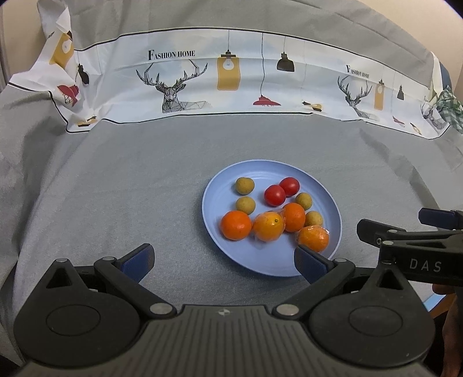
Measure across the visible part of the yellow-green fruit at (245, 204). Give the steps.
Real span ≈ 2.7 cm
Edges: (236, 200), (254, 208)
Span in pixels = √((254 − 236)² + (208 − 200)²) = 20 px
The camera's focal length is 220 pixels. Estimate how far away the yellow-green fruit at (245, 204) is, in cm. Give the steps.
Depth = focal length × real span / span in pixels = 220 × 2.7 / 20 = 29.7 cm
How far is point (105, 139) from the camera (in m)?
0.392
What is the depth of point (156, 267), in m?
0.244
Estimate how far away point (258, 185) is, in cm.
34.4
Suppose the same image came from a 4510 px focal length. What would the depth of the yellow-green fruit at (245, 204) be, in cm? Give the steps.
Depth = focal length × real span / span in pixels = 4510 × 2.7 / 20 = 608.9 cm
